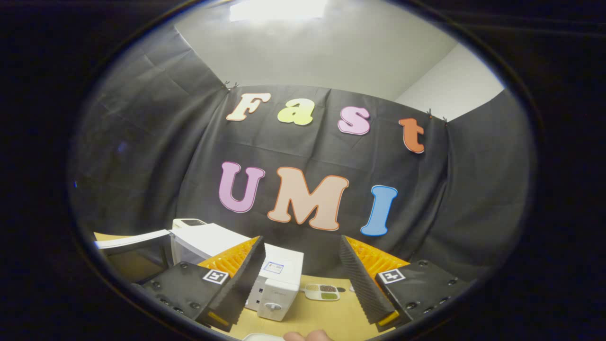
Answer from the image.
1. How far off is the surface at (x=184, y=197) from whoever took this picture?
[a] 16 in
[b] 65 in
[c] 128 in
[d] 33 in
[d] 33 in
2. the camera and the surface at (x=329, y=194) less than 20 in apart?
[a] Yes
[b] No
[b] No
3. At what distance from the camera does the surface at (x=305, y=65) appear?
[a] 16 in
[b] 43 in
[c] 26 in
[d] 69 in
[d] 69 in
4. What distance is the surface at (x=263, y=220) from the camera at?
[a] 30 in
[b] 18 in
[a] 30 in
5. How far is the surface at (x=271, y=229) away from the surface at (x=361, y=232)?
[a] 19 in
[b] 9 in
[a] 19 in
